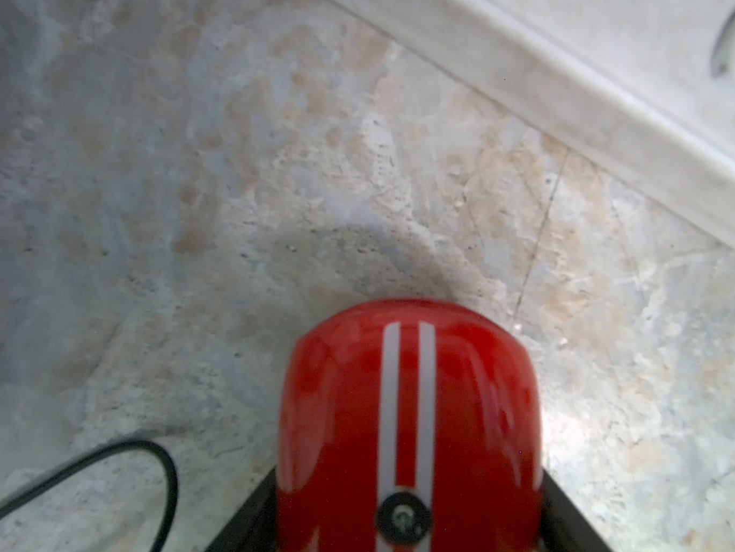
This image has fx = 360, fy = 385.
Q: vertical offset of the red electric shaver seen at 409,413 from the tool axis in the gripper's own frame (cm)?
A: 4 up
